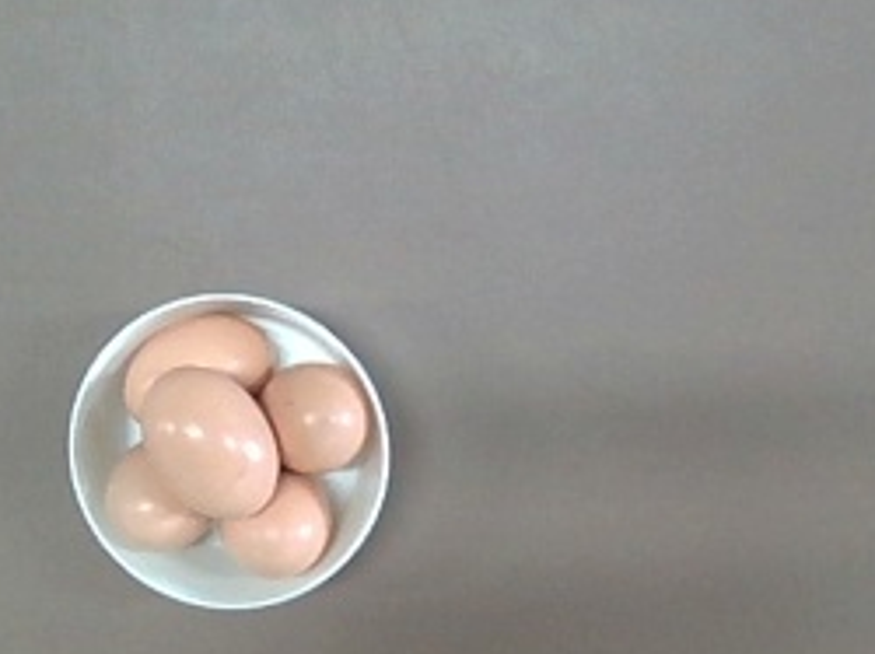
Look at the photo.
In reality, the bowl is 11.9 centimetres wide.
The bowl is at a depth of 51.6 centimetres.
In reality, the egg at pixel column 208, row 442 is 4.8 centimetres wide.
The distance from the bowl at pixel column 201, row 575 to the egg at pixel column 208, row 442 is 5.7 centimetres.
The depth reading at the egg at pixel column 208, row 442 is 49.3 centimetres.
